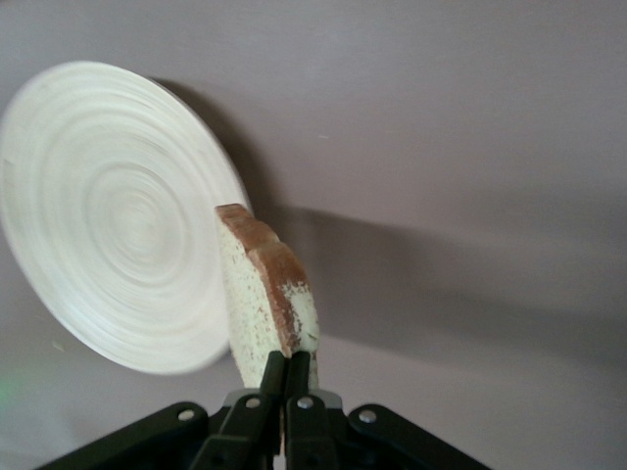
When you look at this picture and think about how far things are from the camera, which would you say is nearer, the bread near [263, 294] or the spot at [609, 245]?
the bread near [263, 294]
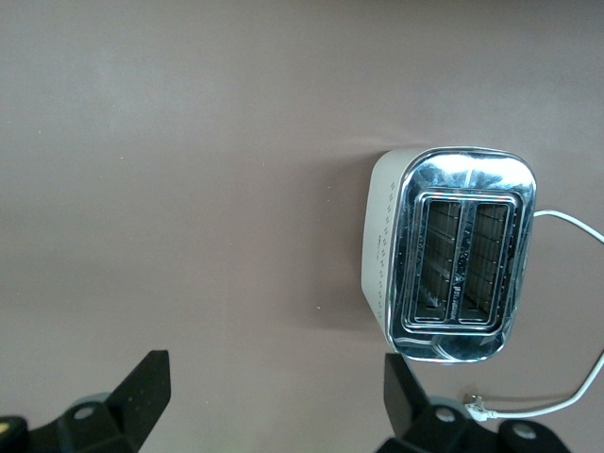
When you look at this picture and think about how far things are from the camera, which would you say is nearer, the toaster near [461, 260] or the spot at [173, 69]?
the toaster near [461, 260]
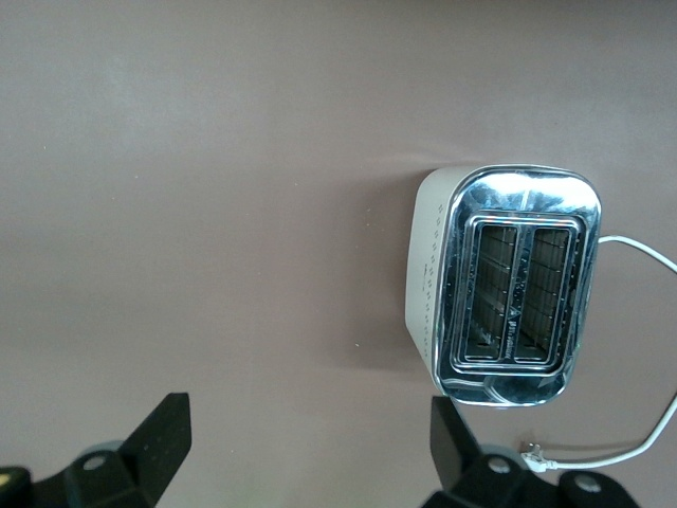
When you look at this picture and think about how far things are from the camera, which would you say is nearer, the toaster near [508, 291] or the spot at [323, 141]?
the toaster near [508, 291]
